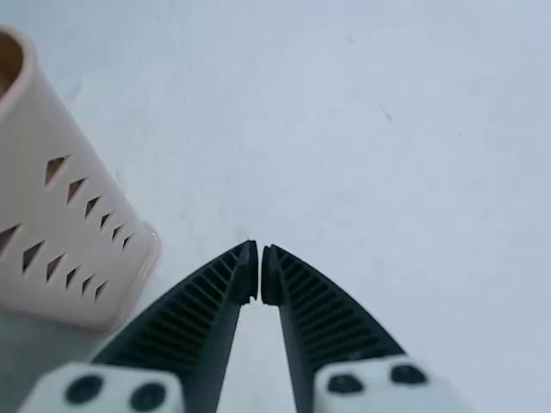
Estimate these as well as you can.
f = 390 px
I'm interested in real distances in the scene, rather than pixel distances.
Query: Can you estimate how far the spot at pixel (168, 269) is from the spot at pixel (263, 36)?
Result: 21.1 centimeters
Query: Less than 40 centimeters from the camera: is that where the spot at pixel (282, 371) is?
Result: Yes
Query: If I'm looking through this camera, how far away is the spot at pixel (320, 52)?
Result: 32.9 centimeters
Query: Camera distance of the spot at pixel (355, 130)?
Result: 29.9 centimeters
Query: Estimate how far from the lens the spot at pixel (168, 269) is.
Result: 24.6 centimeters
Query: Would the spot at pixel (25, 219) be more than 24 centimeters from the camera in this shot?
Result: No
